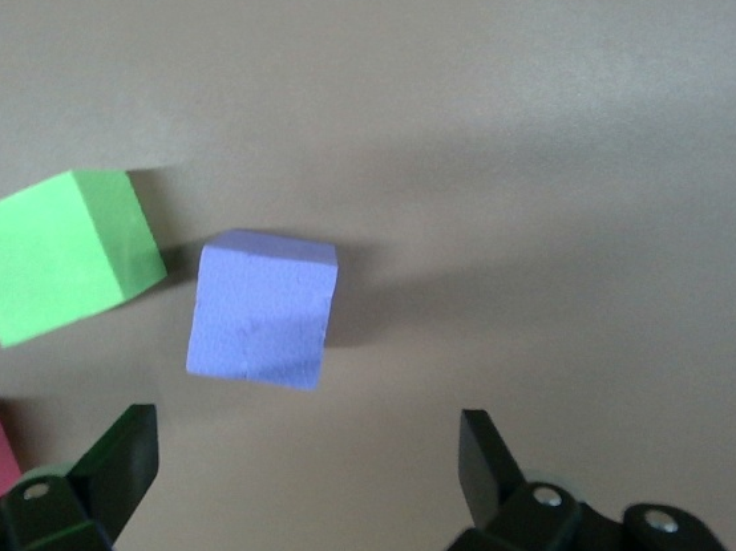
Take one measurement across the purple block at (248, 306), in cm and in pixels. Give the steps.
Physical size: about 5.6 cm
Opposite edges: (197, 299), (326, 317)
Apparent size = sqrt((326 - 197)^2 + (317 - 299)^2) = 130 px
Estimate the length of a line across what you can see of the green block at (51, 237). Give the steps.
Physical size: about 5.9 cm
Opposite edges: (30, 186), (83, 316)
Apparent size = sqrt((83 - 30)^2 + (316 - 186)^2) = 140 px
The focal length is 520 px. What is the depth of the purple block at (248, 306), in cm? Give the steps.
Depth = focal length * physical size / apparent size = 520 * 5.6 / 130 = 22.4 cm
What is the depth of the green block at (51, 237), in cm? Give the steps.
Depth = focal length * physical size / apparent size = 520 * 5.9 / 140 = 21.9 cm
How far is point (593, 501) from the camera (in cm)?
30.7
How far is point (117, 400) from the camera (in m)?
0.289
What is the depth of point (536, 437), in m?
0.301
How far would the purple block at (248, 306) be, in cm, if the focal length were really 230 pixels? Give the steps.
Depth = focal length * physical size / apparent size = 230 * 5.6 / 130 = 9.9 cm
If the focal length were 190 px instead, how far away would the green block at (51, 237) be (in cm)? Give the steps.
Depth = focal length * physical size / apparent size = 190 * 5.9 / 140 = 8.0 cm
